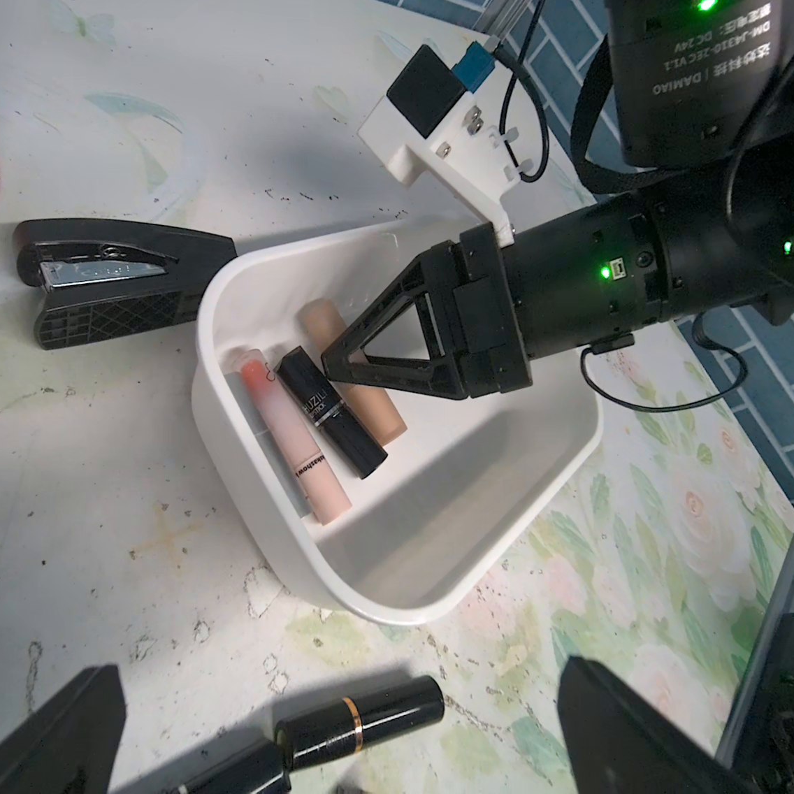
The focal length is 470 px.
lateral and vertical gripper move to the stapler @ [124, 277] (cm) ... left by 10.0, up by 3.9
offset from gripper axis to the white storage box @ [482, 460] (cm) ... right by 9.8, down by 8.8
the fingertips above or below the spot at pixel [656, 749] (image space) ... above
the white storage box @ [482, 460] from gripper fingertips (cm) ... 24.6
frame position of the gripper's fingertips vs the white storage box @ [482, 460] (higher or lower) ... lower
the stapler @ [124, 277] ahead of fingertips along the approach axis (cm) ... 15.8
